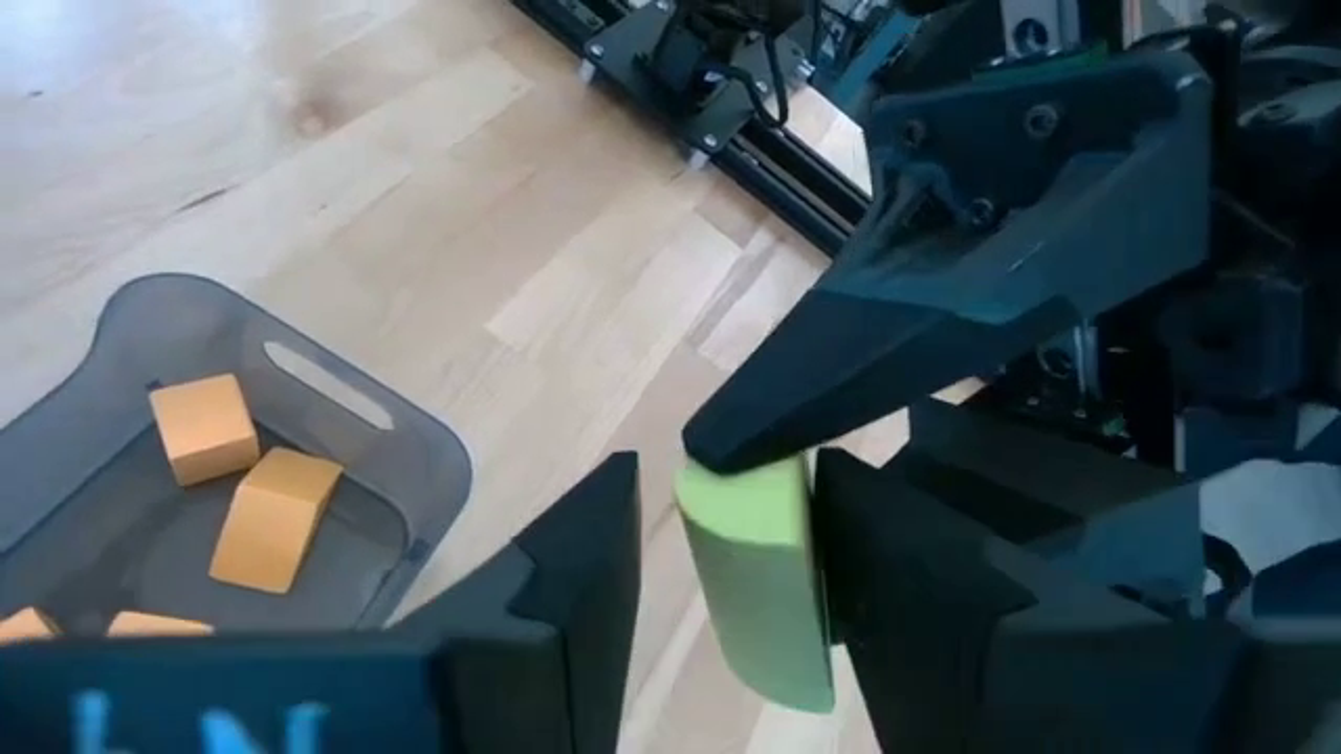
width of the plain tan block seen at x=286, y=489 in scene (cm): 3.1
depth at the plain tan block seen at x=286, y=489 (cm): 27.3
